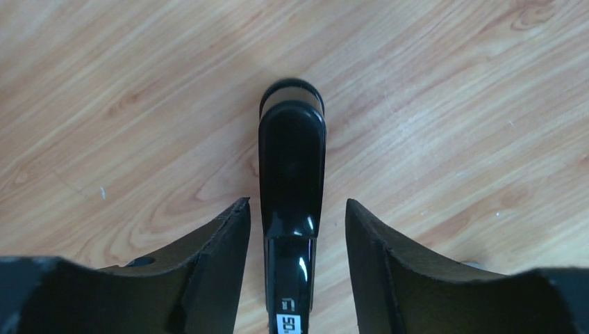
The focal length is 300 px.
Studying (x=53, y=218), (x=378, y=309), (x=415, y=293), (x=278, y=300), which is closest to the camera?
(x=415, y=293)

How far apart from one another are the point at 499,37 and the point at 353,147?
10.1 centimetres

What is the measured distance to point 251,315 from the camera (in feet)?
0.69

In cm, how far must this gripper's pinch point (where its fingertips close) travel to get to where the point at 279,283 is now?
4.3

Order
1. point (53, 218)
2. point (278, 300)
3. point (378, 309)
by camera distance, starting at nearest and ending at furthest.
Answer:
point (378, 309)
point (278, 300)
point (53, 218)

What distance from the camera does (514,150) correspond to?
0.605 ft

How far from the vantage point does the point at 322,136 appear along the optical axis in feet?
0.39

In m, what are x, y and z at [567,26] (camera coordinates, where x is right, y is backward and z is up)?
(0.149, -0.166, 0.080)

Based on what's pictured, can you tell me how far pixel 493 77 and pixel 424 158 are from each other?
6.0 cm

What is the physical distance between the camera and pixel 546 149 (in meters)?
0.18

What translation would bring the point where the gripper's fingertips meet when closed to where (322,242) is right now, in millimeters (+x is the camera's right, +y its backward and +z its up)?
(16, -48, -30)

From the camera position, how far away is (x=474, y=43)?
0.17 meters

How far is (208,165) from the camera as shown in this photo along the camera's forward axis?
182mm

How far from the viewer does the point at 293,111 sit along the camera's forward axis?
0.11m

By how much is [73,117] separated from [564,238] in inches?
12.66

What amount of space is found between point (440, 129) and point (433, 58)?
41 millimetres

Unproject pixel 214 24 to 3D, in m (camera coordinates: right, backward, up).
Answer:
(-0.046, -0.161, 0.078)

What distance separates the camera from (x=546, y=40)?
0.549 feet

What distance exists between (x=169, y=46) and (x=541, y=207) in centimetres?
25.0

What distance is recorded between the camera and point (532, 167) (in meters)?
0.19

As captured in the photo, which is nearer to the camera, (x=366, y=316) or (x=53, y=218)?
(x=366, y=316)

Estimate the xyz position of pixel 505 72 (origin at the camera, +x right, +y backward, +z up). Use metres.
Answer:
(0.119, -0.171, 0.056)

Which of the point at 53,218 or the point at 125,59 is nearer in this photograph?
the point at 125,59

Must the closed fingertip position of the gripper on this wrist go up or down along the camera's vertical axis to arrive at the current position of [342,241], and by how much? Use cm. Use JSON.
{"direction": "down", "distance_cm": 3.0}

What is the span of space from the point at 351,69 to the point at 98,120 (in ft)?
0.49

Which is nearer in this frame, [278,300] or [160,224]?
[278,300]

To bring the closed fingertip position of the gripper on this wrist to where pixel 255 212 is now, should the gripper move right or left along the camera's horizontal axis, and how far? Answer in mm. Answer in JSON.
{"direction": "left", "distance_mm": 27}
